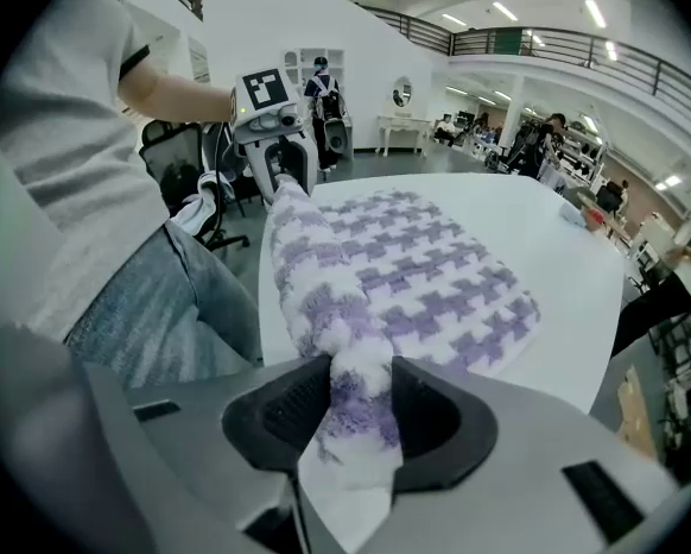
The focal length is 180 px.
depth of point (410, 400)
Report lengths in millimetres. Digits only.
77
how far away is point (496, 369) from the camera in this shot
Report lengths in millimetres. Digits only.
139
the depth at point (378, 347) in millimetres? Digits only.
105
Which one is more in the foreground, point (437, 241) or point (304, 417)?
point (304, 417)
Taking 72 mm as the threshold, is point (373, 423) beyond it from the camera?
Yes
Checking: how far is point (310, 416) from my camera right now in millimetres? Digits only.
83
